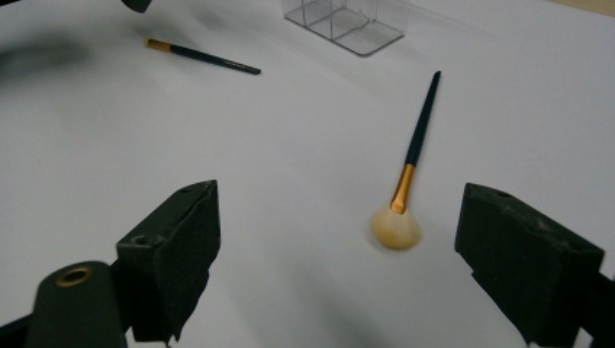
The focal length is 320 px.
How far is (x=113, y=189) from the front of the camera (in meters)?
0.217

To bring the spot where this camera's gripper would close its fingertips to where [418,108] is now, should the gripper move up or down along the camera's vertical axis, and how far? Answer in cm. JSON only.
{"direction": "up", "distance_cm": 5.6}

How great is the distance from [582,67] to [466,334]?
0.775ft

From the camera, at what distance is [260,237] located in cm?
18.1

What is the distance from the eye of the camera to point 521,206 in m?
0.079

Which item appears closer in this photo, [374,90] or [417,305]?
[417,305]

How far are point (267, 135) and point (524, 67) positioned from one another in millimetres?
213

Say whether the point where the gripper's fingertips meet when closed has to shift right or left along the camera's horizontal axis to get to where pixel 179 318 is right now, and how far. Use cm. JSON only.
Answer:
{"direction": "left", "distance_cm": 3.7}

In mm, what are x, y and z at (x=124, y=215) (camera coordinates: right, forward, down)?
(-118, 202, 26)

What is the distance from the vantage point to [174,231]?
0.067 m

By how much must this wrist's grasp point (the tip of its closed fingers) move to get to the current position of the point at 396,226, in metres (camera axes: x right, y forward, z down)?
(0.040, 0.059, 0.022)

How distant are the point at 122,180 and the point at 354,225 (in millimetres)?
164

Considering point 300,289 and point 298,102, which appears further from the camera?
point 298,102

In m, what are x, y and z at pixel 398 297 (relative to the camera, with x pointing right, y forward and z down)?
(0.044, 0.151, 0.060)

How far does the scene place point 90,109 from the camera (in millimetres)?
280

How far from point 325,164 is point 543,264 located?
0.149m

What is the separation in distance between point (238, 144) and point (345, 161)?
0.080 m

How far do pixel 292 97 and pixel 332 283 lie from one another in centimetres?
15.5

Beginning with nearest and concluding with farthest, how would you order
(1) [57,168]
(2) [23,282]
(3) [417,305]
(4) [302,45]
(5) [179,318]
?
1. (5) [179,318]
2. (3) [417,305]
3. (2) [23,282]
4. (1) [57,168]
5. (4) [302,45]

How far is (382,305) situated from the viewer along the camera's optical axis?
150 mm

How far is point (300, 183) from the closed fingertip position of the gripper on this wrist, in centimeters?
9.0

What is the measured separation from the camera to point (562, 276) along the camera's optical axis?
6.3cm

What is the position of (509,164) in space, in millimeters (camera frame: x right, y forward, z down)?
(125, 194, -6)

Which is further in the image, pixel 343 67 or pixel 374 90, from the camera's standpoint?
pixel 343 67

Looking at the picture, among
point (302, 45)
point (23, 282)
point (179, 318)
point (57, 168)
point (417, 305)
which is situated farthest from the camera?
point (302, 45)

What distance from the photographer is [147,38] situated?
13.97 inches

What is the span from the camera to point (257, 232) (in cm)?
18.2
